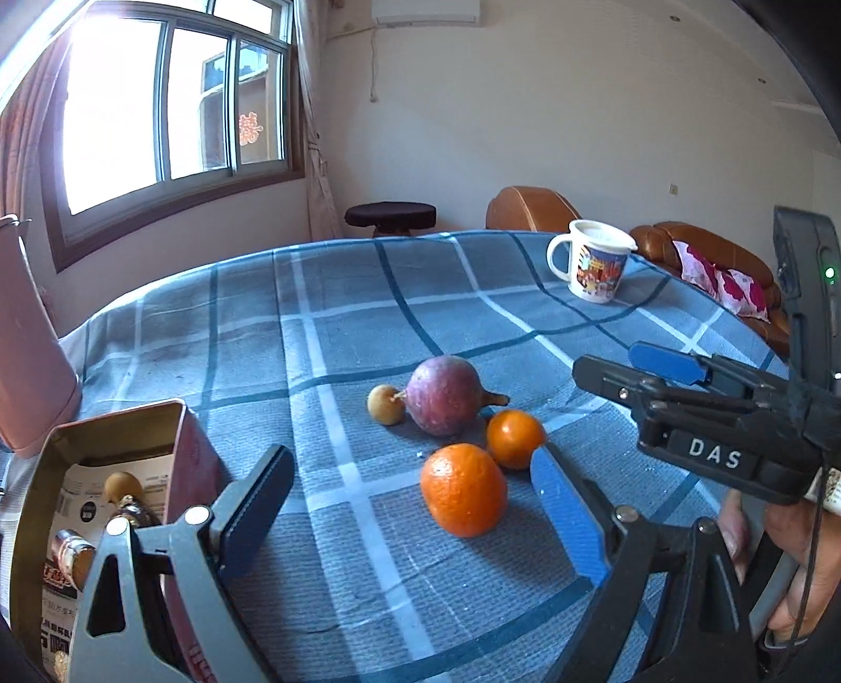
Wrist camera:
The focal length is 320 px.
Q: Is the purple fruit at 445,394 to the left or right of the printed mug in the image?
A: Left.
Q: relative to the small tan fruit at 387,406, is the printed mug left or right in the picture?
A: Right.
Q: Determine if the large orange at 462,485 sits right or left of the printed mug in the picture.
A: Left.
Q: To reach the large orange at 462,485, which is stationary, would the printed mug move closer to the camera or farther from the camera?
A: Closer.
